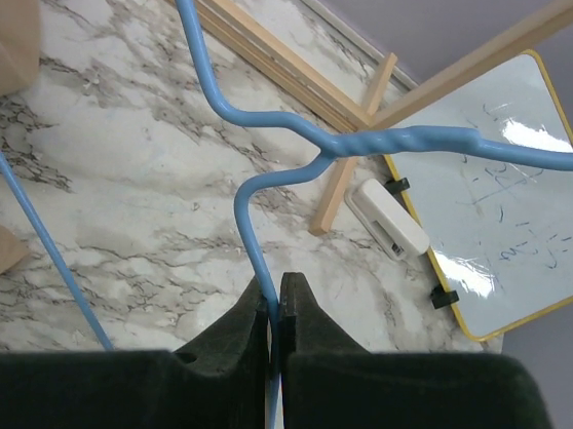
From the viewpoint of this photo, the surface at (496,43) is 13 inches away.
Of the surface at (407,81) and the surface at (275,67), the one sitting further away is the surface at (407,81).
A straight line from the surface at (164,4) to the surface at (275,67) would be 5 inches long.
Of the surface at (203,360) and the surface at (241,266), the one in front from the camera's view is the surface at (203,360).
Seen from the camera, of the surface at (164,4) and the surface at (505,270) the further one is the surface at (505,270).
